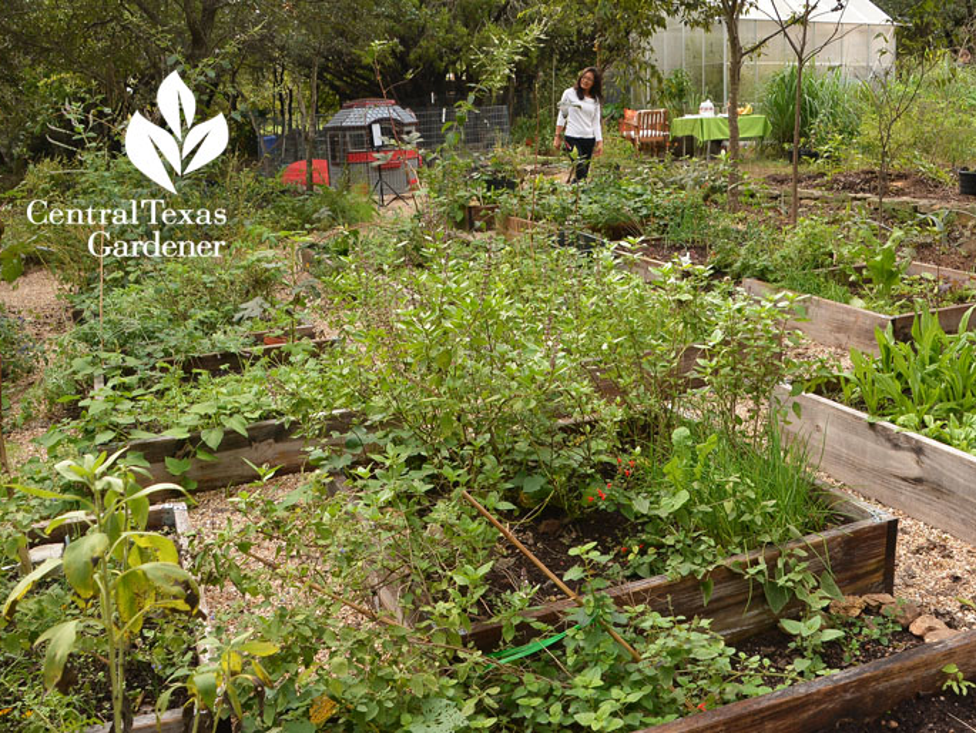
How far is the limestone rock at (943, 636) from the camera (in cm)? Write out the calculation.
Opposite edges: (923, 641), (958, 631)
True span ≈ 9.6 cm
Apparent span = sqrt((958 - 923)^2 + (641 - 631)^2) = 36 px
Focal length ≈ 950 px
Distance = focal length * true span / apparent span = 950 * 9.6 / 36 = 253.3 cm
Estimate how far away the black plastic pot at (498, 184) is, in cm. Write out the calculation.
Opposite edges: (484, 183), (517, 183)
True span ≈ 31.0 cm
Apparent span = 517 - 484 = 33 px
Distance = focal length * true span / apparent span = 950 * 31.0 / 33 = 892.4 cm
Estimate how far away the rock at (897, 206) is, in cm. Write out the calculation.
Opposite edges: (882, 205), (916, 205)
True span ≈ 30.1 cm
Apparent span = 916 - 882 = 34 px
Distance = focal length * true span / apparent span = 950 * 30.1 / 34 = 841.0 cm
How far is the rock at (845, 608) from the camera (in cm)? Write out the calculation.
Opposite edges: (829, 610), (865, 604)
True span ≈ 10.1 cm
Apparent span = sqrt((865 - 829)^2 + (610 - 604)^2) = 36 px
Distance = focal length * true span / apparent span = 950 * 10.1 / 36 = 266.5 cm
